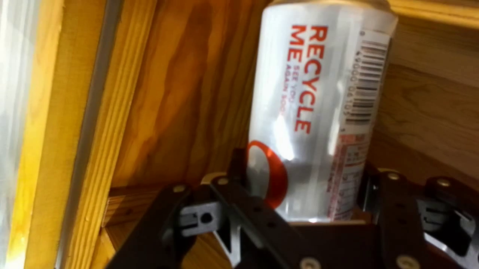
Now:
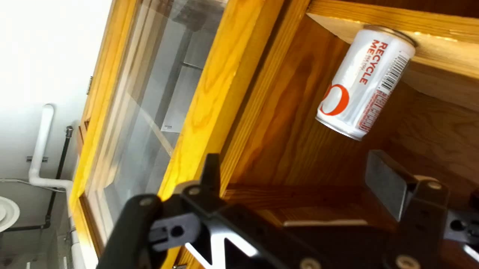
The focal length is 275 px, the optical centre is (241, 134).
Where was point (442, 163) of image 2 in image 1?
[392, 135]
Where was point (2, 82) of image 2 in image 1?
out of view
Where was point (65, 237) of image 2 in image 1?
hidden
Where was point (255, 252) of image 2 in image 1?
on the gripper
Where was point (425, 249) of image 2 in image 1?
on the gripper
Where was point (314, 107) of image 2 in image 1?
[227, 79]
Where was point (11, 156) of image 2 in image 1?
out of view
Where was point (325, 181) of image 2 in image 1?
hidden
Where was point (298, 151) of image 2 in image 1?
[219, 136]
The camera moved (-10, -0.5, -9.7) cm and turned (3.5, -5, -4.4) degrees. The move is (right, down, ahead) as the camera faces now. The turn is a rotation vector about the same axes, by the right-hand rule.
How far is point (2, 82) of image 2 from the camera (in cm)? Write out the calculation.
Match in image 1: out of view, so can't triangulate
Depth ≈ 215.9 cm
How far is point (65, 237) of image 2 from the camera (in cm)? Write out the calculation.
Match in image 1: hidden, so can't triangulate
Depth ≈ 263.3 cm
